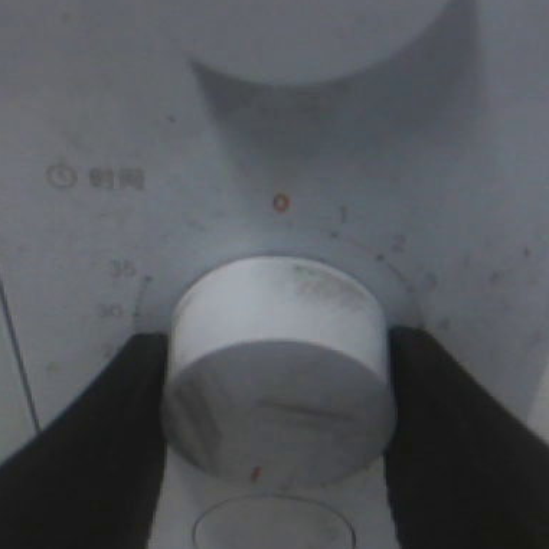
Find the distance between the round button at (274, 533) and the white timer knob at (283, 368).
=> Around 71 millimetres
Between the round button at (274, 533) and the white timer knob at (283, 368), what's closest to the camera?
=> The white timer knob
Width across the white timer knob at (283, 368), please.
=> Around 33 millimetres
